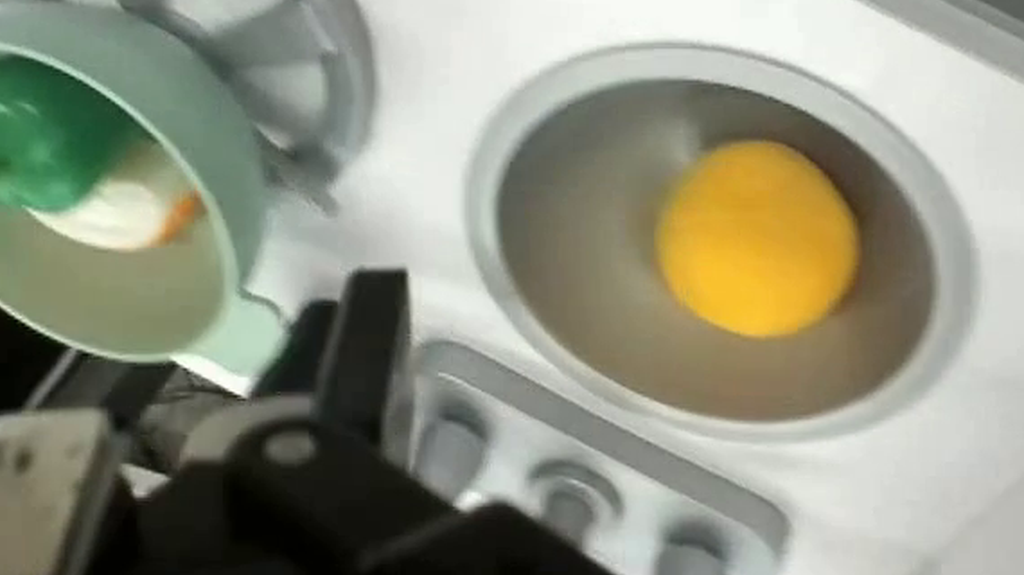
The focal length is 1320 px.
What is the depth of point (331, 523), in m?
0.103
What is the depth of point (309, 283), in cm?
50.2
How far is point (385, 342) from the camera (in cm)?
13.4
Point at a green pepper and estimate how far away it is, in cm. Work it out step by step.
Pixel: (40, 133)
Edges: (0, 201), (65, 73)
Apparent size = √((65 - 0)² + (201 - 73)²) = 144 px
Real size ≈ 4.1 cm
Depth = focal length × real size / apparent size = 1320 × 4.1 / 144 = 37.6 cm
